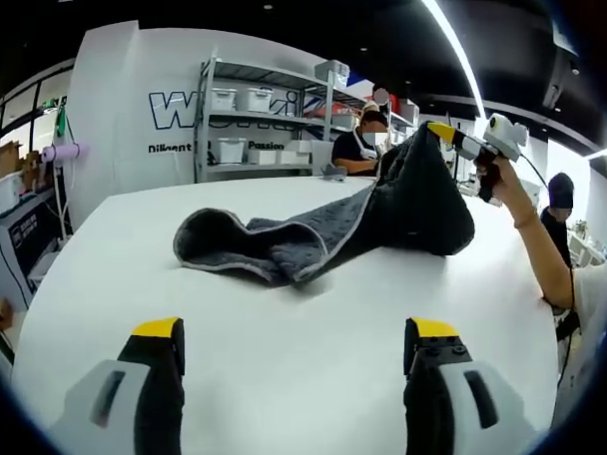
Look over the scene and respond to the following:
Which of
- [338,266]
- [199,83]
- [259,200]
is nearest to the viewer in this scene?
[338,266]

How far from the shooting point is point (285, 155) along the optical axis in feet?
8.45

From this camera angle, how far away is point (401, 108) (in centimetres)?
476.4

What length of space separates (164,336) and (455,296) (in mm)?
329

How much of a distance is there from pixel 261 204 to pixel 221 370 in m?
0.49

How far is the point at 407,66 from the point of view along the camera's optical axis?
3.05 meters

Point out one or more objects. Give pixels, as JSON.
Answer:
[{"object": "white wall", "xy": [119, 104]}]

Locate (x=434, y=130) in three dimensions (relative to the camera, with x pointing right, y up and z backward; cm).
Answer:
(21.1, 15.5, -26.4)

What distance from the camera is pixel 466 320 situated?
185 mm

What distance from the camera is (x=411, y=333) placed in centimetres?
9.2

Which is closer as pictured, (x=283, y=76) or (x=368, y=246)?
(x=368, y=246)

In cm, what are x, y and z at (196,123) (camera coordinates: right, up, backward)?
(-137.7, 133.3, -221.5)

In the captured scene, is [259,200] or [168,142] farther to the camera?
[168,142]

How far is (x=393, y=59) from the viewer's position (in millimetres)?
2877

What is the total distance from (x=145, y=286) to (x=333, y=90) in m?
3.43

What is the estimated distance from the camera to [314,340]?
6.95 inches

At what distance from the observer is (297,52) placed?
2.68 metres

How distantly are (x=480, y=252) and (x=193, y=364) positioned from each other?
1.881ft
